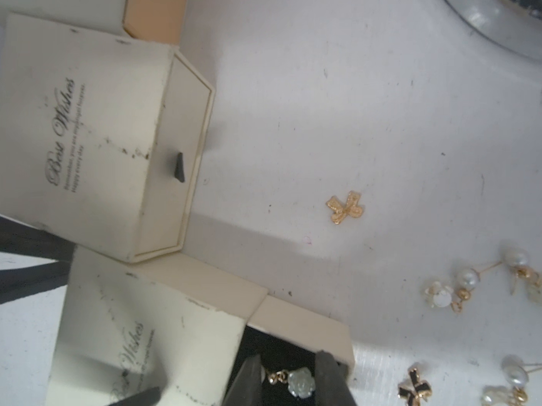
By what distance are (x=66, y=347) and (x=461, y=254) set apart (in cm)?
17.8

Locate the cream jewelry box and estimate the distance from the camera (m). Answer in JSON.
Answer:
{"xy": [139, 339], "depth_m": 0.102}

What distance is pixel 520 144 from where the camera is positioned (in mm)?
113

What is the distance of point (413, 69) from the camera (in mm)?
119

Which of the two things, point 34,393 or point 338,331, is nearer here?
point 338,331

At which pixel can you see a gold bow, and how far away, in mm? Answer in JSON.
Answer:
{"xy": [345, 208], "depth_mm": 123}

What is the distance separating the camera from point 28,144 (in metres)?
0.109

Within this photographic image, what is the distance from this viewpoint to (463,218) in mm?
116

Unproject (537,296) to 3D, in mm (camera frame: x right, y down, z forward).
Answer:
(112, 37, 111)

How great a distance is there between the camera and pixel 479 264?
115 mm

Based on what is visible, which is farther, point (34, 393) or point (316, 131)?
point (34, 393)

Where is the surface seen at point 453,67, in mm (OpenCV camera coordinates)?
(78, -54, 117)

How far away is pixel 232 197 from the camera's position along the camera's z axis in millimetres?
131

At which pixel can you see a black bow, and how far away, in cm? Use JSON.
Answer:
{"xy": [418, 385], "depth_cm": 11.7}

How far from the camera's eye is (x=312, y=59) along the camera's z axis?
0.412 feet

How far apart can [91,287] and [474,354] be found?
0.169 meters

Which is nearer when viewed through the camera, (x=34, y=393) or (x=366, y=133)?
(x=366, y=133)

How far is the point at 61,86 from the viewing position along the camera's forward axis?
0.107 m

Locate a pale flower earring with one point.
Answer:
[300, 384]

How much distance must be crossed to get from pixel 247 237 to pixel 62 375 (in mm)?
101

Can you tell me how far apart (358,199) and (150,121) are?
0.095 meters
